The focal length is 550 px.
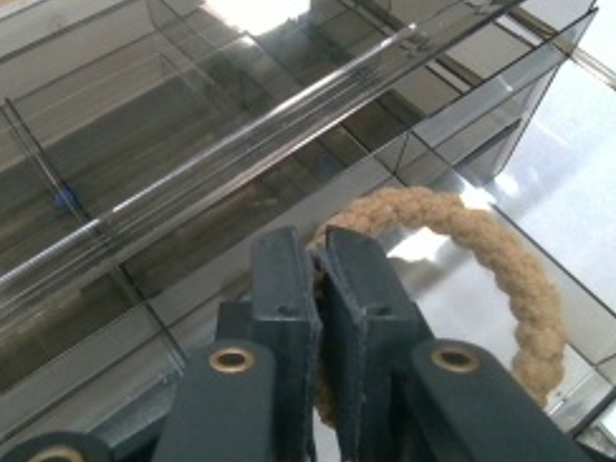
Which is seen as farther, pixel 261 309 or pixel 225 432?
pixel 261 309

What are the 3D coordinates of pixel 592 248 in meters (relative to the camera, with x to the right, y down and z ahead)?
(0.110, 0.007, 0.225)

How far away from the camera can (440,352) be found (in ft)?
0.244

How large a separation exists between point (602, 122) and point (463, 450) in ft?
0.804

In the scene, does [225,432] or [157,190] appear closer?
[225,432]

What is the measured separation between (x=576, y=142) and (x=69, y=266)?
0.232 m

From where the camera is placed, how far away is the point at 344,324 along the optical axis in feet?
0.279

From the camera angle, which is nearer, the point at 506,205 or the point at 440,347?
the point at 440,347

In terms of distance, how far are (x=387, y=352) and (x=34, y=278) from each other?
60 mm

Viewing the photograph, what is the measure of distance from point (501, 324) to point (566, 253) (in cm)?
4.3

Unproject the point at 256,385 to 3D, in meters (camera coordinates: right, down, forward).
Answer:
(-0.006, 0.019, 0.067)

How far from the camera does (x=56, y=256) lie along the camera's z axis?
0.092 metres

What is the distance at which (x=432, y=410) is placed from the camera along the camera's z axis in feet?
0.216

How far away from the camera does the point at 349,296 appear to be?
87 millimetres

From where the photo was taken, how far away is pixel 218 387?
0.215 ft

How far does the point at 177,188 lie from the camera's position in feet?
0.335

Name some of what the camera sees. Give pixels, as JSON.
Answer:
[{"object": "tan braided rope ring", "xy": [488, 271]}]

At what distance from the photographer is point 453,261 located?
219 mm
